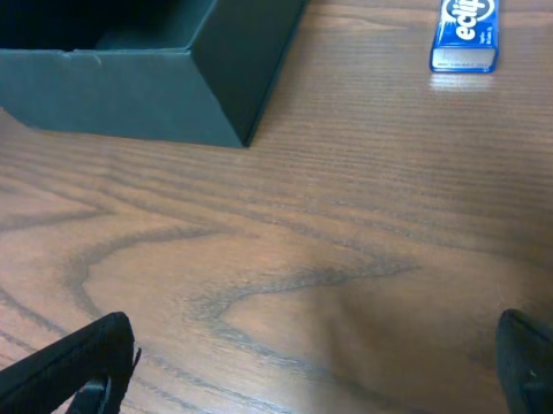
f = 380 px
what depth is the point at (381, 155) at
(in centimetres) About 22 centimetres from the camera.
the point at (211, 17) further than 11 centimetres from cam yes
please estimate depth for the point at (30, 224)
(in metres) 0.27 metres from the camera.
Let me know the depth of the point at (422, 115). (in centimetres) The point at (422, 115) sits about 22 centimetres away.
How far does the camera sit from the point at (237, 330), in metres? About 0.19 metres.
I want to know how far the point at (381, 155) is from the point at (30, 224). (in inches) About 9 inches apart.
